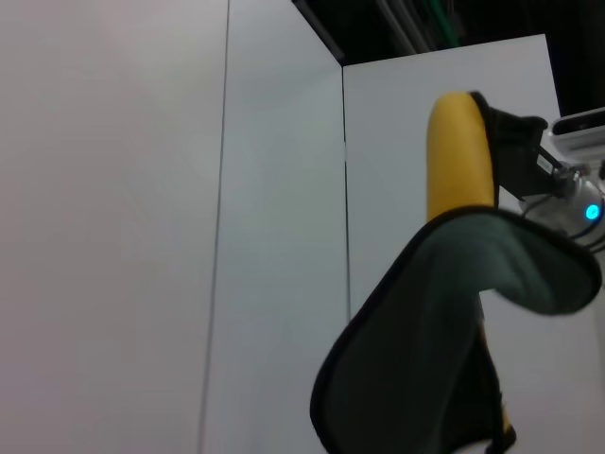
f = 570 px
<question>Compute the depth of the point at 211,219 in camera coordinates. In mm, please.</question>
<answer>The camera is 623 mm from the point at 211,219.</answer>
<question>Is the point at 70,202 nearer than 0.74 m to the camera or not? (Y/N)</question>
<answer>Y</answer>
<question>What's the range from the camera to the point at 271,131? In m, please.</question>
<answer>Maybe 0.796 m.</answer>
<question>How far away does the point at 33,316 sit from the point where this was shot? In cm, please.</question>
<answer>40.5 cm or so.</answer>
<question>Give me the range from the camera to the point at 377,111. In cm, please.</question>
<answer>About 110.1 cm from the camera.</answer>
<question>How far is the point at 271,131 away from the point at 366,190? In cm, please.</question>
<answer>28.6 cm</answer>
